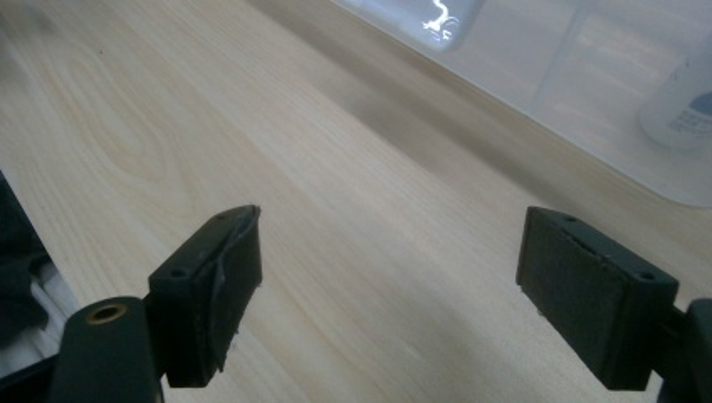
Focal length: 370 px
Input: I'd like the distance from the camera to the point at <324, 17>. (in inches) Round it.
Output: 9 inches
Input: Estimate depth: the point at <182, 130>. (in inches) Round it.
Output: 8 inches
Input: How far does the camera sit from the point at <649, 103> in inches? Round it.
Output: 7 inches
Input: The point at <116, 20> — depth in inches? Round it.
Output: 10 inches
Input: Is the point at <536, 188> more in the foreground than the point at <148, 128>? Return a boolean.
Output: true
